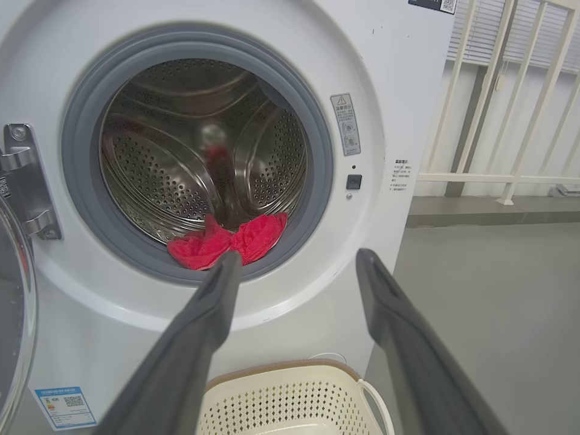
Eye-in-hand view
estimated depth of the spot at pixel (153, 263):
42.0 cm
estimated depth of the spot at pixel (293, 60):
33.5 cm
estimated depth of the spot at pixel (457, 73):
130.8 cm
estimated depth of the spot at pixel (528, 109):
142.2 cm
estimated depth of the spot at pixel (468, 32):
123.2 cm
